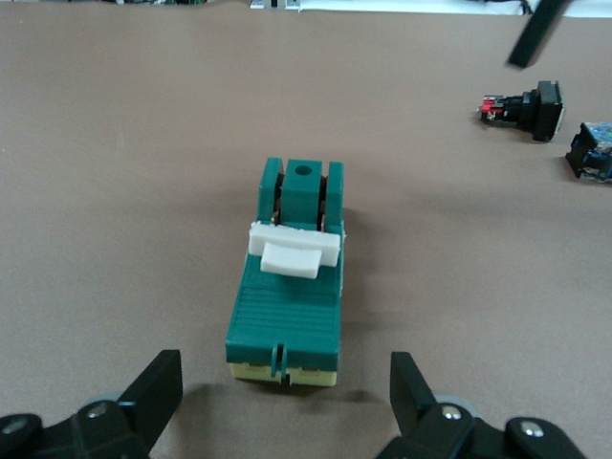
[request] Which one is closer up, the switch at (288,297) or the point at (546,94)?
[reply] The switch at (288,297) is closest.
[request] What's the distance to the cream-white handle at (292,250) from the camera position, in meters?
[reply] Maybe 0.151 m.
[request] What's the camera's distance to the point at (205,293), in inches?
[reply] Maybe 7.5 in.
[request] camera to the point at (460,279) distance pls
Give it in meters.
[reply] Estimated at 0.200 m.
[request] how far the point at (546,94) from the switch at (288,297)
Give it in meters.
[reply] 0.289 m
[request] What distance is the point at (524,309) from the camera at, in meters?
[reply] Depth: 0.186 m.
